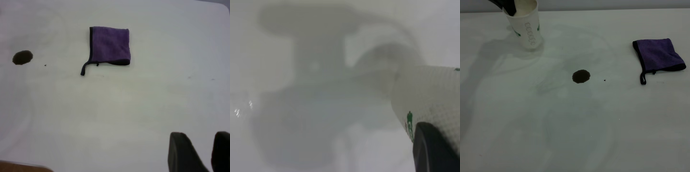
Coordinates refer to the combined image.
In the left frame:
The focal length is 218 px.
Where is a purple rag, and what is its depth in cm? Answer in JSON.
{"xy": [109, 46], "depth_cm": 59.3}
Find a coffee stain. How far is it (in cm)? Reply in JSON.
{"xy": [22, 57], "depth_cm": 57.4}
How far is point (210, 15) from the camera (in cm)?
67.8
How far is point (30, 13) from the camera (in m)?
0.654
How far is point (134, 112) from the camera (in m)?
0.508
